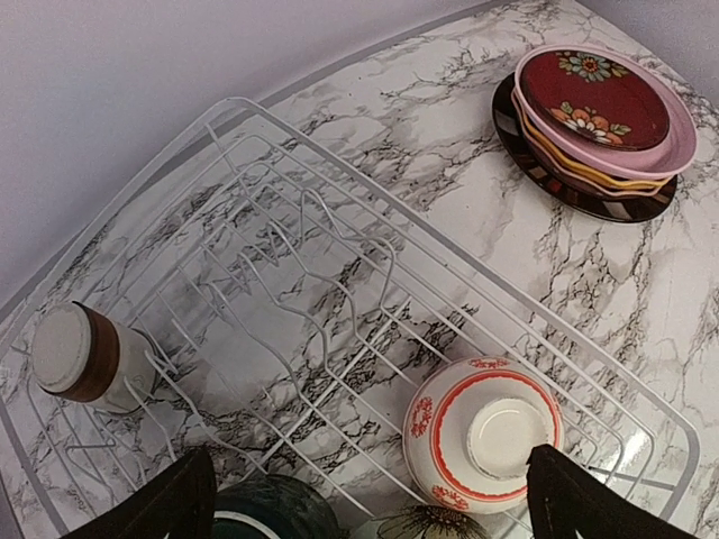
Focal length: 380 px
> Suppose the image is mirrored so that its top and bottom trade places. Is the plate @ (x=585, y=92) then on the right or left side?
right
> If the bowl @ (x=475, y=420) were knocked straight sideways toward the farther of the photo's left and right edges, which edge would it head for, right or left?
left
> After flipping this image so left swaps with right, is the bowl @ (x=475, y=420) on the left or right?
left
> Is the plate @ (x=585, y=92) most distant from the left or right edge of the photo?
left
